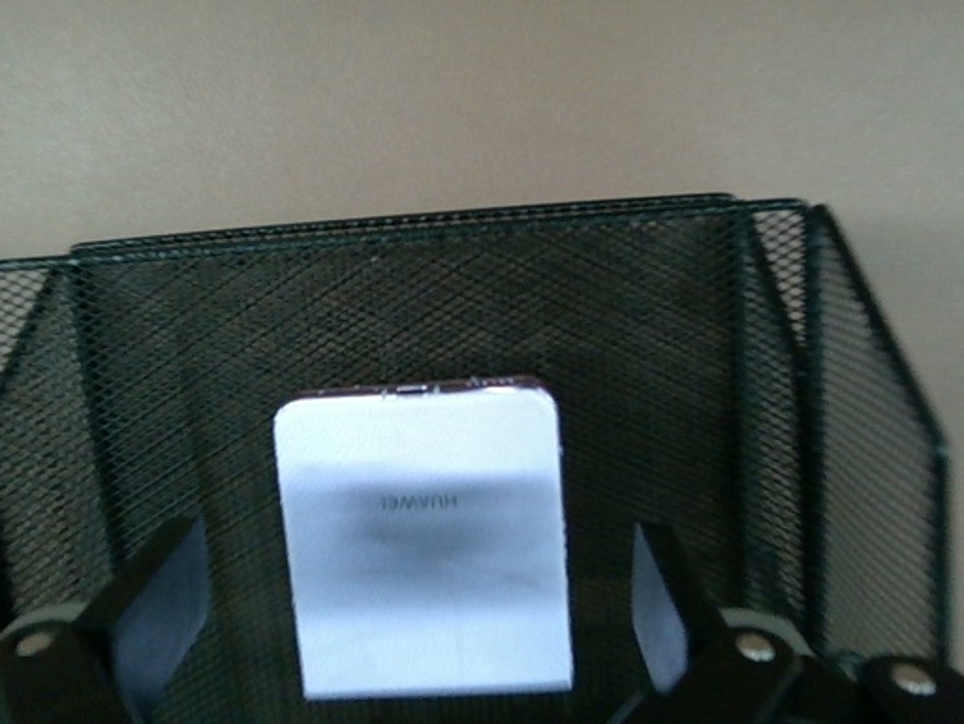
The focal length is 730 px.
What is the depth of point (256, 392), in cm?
26.7
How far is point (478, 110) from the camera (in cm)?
25.8
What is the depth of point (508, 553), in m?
0.19
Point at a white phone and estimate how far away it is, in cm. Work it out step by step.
Position in the image: (421, 489)
Endpoints: (288, 549), (564, 532)
Apparent span = √((564 - 288)² + (549 - 532)²) = 277 px
True span ≈ 7.3 cm
Depth = focal length · true span / apparent span = 730 · 7.3 / 277 = 19.2 cm
